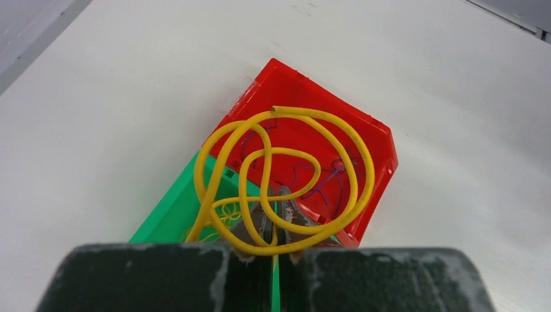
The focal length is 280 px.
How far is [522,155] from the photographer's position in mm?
387

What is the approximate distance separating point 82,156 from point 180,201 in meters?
0.151

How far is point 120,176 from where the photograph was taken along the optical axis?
30.5 centimetres

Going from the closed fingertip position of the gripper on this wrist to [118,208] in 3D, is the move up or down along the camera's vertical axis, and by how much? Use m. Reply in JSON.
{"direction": "down", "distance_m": 0.036}

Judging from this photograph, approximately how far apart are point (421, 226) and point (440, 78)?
218 mm

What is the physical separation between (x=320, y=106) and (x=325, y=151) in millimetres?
70

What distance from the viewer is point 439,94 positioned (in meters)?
0.397

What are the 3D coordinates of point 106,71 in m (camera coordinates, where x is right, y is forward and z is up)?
(-0.210, 0.337, 0.103)

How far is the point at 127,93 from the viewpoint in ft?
1.091

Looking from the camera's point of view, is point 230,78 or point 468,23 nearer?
point 230,78

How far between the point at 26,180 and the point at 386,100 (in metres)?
0.431

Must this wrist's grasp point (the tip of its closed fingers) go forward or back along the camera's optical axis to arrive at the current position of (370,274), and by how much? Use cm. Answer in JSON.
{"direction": "back", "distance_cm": 11.8}

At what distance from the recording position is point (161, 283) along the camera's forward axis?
3.1 cm

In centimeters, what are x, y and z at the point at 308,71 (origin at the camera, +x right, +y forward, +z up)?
(3.8, 37.6, 11.4)

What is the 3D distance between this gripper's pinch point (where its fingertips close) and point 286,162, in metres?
0.182

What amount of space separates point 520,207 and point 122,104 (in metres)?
0.516

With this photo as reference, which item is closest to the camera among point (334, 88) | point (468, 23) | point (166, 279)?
point (166, 279)

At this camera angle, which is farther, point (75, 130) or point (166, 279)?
point (75, 130)

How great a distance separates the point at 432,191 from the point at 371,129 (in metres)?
0.140

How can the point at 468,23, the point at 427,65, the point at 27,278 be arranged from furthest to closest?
1. the point at 468,23
2. the point at 427,65
3. the point at 27,278

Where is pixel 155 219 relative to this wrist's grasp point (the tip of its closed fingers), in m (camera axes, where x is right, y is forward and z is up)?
(-0.098, 0.075, -0.032)

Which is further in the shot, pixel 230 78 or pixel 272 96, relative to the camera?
pixel 230 78

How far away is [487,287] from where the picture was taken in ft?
1.071

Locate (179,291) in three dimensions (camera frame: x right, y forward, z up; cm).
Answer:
(-1.1, 3.1, -1.5)

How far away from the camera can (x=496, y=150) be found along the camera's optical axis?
383 mm

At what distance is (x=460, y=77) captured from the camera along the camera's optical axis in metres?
0.411

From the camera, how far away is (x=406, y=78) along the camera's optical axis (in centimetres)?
39.6
